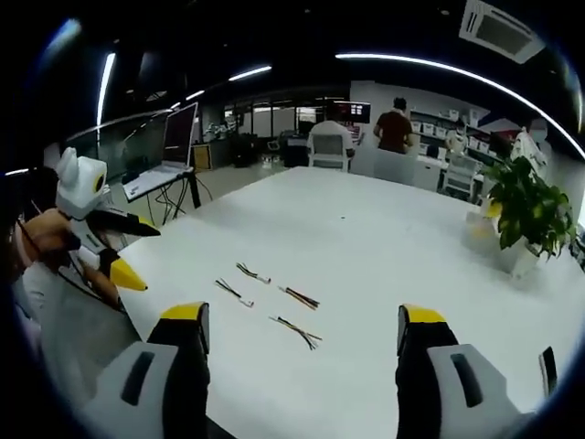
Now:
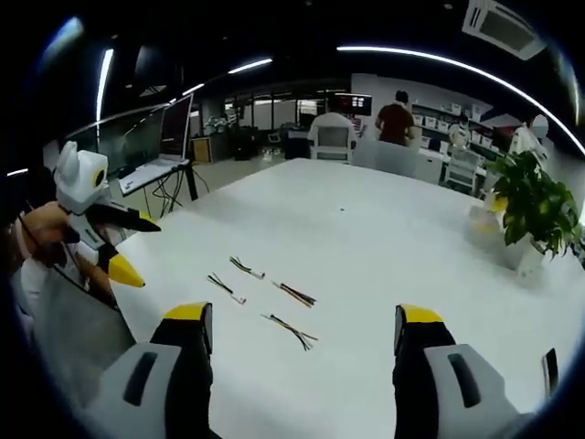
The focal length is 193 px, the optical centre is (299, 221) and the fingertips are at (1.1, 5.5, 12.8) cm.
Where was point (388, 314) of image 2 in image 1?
[389, 315]
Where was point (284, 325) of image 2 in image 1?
[291, 326]
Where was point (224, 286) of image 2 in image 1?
[232, 291]
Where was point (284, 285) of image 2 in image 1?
[290, 289]
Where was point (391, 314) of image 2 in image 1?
[393, 314]
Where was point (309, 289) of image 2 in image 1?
[312, 292]
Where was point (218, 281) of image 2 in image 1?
[225, 285]
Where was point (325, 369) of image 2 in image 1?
[330, 367]
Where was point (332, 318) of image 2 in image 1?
[335, 320]
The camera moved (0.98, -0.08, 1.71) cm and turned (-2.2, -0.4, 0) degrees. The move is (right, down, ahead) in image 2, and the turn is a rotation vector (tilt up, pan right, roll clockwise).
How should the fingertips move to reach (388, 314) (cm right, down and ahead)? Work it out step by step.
In image 1: (389, 315)
Lens distortion: too large to triangulate
Estimated depth ≈ 26.2 cm
Right of the camera ≈ 14.4 cm
Down from the camera ≈ 14.9 cm
Offset = (right, down, depth) - fingertips = (14.4, 14.9, 26.2) - (1.1, 5.5, 12.8) = (13.3, 9.4, 13.4) cm
Between the fingers? no
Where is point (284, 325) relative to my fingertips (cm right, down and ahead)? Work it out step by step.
In image 1: (291, 326)
Lens distortion: too large to triangulate
Estimated depth ≈ 25.5 cm
Right of the camera ≈ -2.1 cm
Down from the camera ≈ 15.2 cm
Offset = (right, down, depth) - fingertips = (-2.1, 15.2, 25.5) - (1.1, 5.5, 12.8) = (-3.2, 9.7, 12.7) cm
Between the fingers? no
